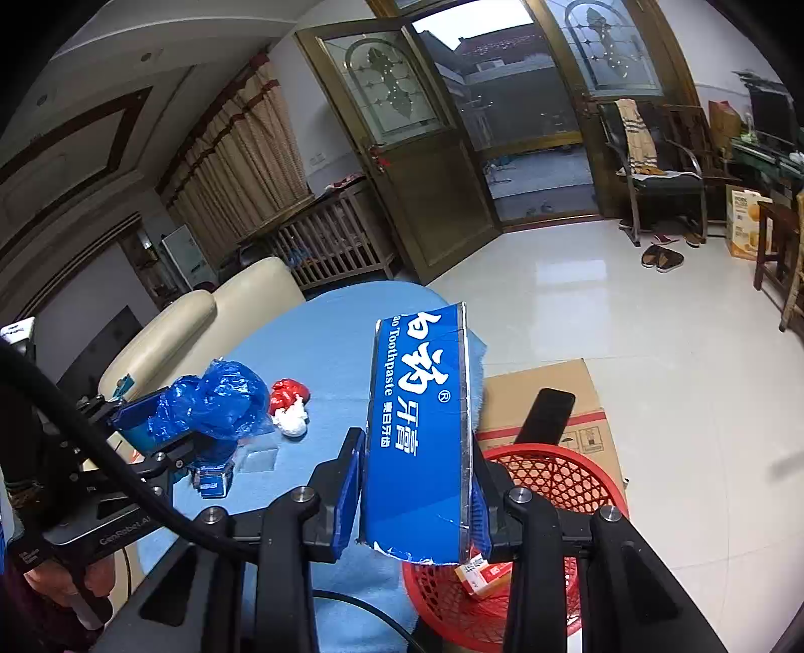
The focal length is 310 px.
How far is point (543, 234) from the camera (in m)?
2.179
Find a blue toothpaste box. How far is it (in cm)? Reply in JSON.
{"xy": [420, 427], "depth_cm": 10.2}
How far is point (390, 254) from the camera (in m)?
2.341
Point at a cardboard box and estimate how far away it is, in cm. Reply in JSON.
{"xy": [523, 391], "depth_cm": 55.9}
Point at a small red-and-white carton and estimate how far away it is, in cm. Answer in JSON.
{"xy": [480, 575], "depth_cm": 27.9}
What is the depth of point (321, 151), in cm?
240.1
